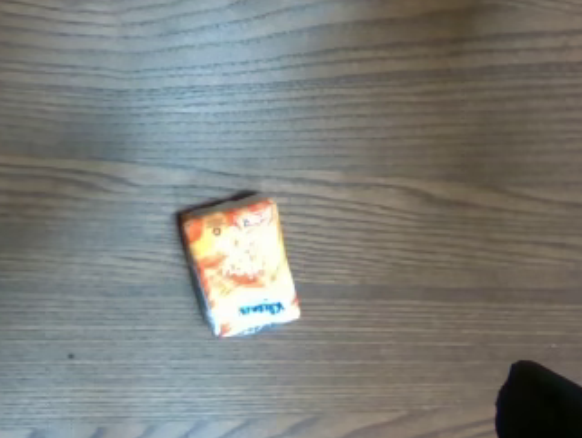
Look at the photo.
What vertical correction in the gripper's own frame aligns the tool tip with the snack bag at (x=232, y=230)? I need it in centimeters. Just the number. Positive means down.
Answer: 9.7
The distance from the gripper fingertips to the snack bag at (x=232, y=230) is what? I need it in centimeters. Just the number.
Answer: 23.0
